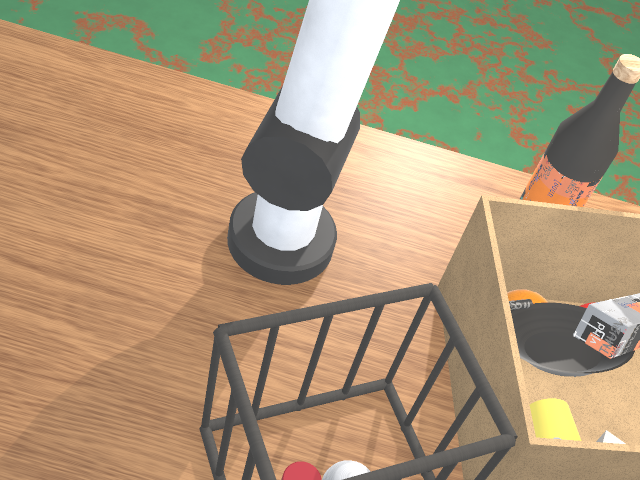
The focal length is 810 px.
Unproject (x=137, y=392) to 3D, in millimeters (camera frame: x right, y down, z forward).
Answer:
(-194, 162, 860)

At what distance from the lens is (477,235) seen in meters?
0.902

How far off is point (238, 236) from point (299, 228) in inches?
3.16

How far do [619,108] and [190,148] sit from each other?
551mm

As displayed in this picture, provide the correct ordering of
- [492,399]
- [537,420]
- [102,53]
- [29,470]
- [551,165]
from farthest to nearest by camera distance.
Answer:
[102,53], [551,165], [537,420], [29,470], [492,399]

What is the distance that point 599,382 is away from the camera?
974 millimetres

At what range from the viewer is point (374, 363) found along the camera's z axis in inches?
36.91

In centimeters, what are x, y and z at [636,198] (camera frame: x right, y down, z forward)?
(87.7, -11.5, 224.3)

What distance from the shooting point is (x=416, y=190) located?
1.135m

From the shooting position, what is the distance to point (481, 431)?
82.7 cm

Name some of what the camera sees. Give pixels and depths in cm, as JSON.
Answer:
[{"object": "bottle", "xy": [584, 143], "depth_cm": 94.6}]

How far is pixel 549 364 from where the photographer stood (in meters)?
0.859

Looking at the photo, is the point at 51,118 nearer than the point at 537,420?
No

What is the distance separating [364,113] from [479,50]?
54.4 centimetres

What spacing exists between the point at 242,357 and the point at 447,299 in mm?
260

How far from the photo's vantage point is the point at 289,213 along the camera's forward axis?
36.41 inches

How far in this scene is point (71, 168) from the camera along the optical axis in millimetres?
1046

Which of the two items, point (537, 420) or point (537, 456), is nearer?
point (537, 456)
